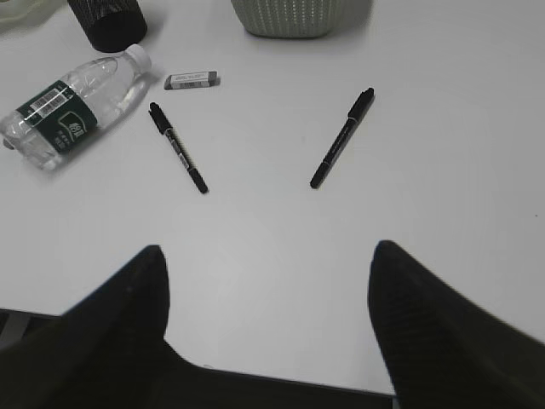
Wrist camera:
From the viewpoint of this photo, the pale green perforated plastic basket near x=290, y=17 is 48.3 centimetres away.
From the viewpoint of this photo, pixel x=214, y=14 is 56.4 centimetres away.
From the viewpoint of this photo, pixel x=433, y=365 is 8.1 centimetres away.
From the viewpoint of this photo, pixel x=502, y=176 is 38.5 centimetres away.
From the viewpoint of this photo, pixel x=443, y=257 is 34.8 centimetres away.
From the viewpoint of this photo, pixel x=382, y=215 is 37.6 centimetres away.
